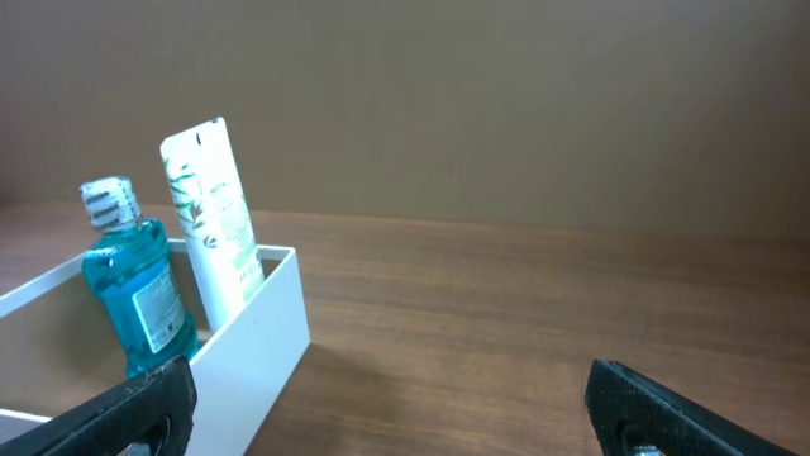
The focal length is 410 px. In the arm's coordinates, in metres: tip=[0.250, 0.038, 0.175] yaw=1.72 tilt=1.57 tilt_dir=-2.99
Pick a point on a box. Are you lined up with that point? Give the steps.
Box: at (63, 361)
Where the gripper would land if it went straight down: below the picture
Offset right in the picture ≈ -0.287 m
Offset up in the picture ≈ 0.185 m
Picture right, in the arm's axes = (cos(yaw), sin(yaw)) = (cos(1.72), sin(1.72)) = (-0.149, 0.989)
Picture up, in the arm's axes = (-sin(yaw), cos(yaw)) = (-0.989, -0.149)
Move = offset right × picture right + offset up × picture up = -0.287 × (-0.149, 0.989) + 0.185 × (-0.989, -0.149) = (-0.140, -0.311) m
New position = tip + move = (0.250, 0.038) + (-0.140, -0.311) = (0.110, -0.273) m
Length of the move = √((-0.140)² + (-0.311)²) = 0.341 m
Lined up (within 0.02 m)? 0.341 ≥ 0.02, so no
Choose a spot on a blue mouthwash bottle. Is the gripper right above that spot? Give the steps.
Blue mouthwash bottle: at (124, 265)
Where the gripper would land if it went straight down: below the picture
Offset right in the picture ≈ -0.199 m
Offset up in the picture ≈ 0.176 m
Picture right, in the arm's axes = (cos(yaw), sin(yaw)) = (cos(1.72), sin(1.72)) = (-0.149, 0.989)
Picture up, in the arm's axes = (-sin(yaw), cos(yaw)) = (-0.989, -0.149)
Move = offset right × picture right + offset up × picture up = -0.199 × (-0.149, 0.989) + 0.176 × (-0.989, -0.149) = (-0.144, -0.223) m
New position = tip + move = (0.250, 0.038) + (-0.144, -0.223) = (0.106, -0.185) m
Length of the move = √((-0.144)² + (-0.223)²) = 0.265 m
Lined up (within 0.02 m)? 0.265 ≥ 0.02, so no
